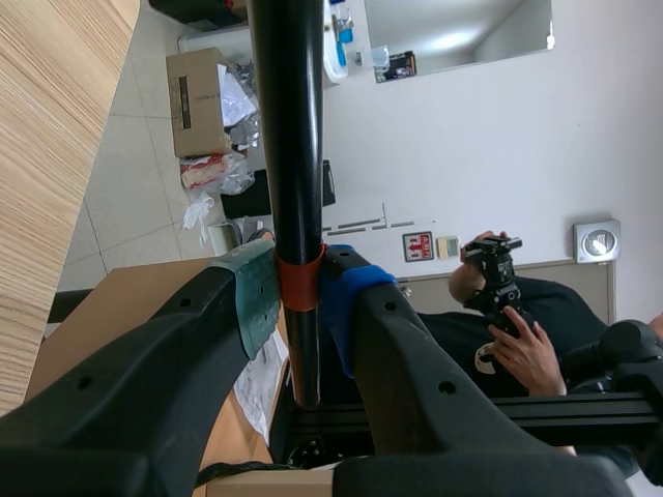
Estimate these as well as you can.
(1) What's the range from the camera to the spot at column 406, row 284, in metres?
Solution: 2.36m
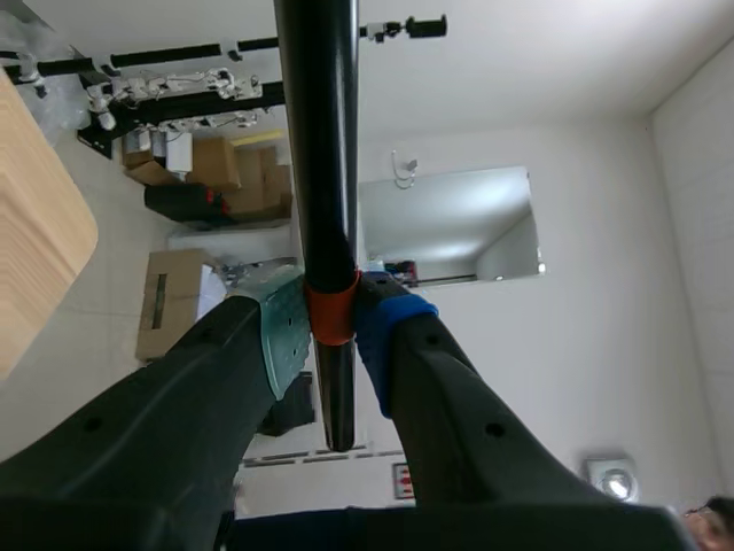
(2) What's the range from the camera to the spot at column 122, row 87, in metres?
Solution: 1.47m
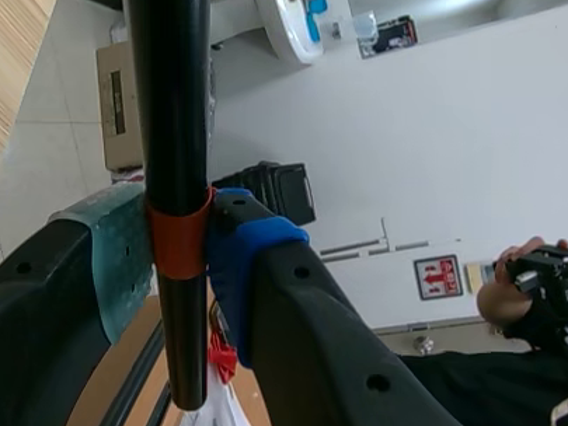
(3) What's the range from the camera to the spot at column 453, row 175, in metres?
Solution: 2.16m
